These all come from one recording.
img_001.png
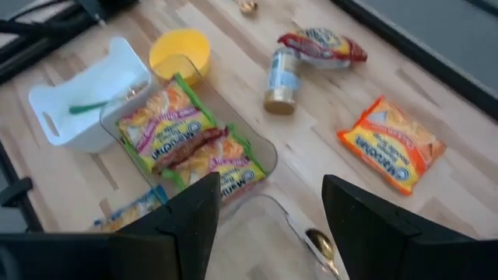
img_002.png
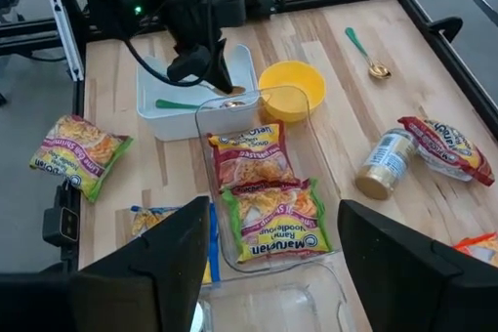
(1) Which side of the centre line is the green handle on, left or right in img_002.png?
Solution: Right.
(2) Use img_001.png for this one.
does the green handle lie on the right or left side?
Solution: Left.
